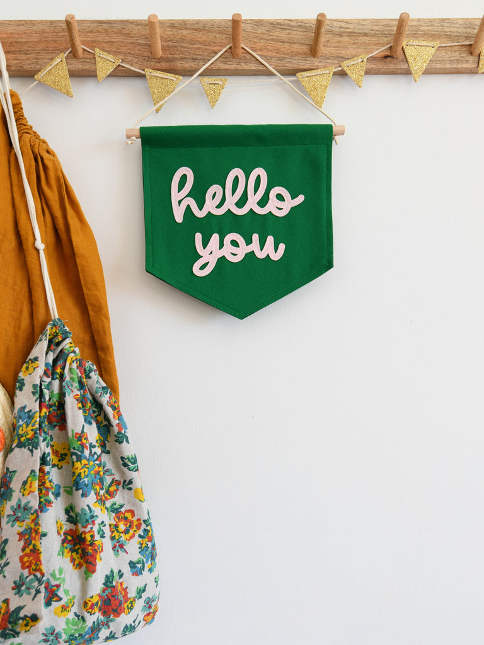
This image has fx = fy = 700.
If you measured straight from the triangular glitter pennant @ <56, 75> to the wooden peg @ <400, 34> with a ruler, what would you get (inches)? -> The estimated distance from the wooden peg @ <400, 34> to the triangular glitter pennant @ <56, 75> is 15.6 in.
Need depth of the wooden peg @ <400, 34> from the camera. Give it in inches. -> The photo places the wooden peg @ <400, 34> at a depth of 31.3 in.
Are the camera and the pink felt lettering @ <230, 195> less than 70 in apart? Return a boolean. -> true
If I'm looking through this camera, how far away is the wooden dowel rod @ <137, 135> (inches)? -> The distance from the camera to the wooden dowel rod @ <137, 135> is 31.5 in.
the depth at the triangular glitter pennant @ <56, 75> (inches)? -> The distance between the lens and the triangular glitter pennant @ <56, 75> is 31.4 in.
Pixel <471, 446> — depth (inches)? -> Along the camera's viewing axis, pixel <471, 446> is 33.9 in out.
Where along the depth axis is pixel <86, 116>, counting from the camera (inches)? -> From where the picture was taken, pixel <86, 116> is about 32.5 in away.
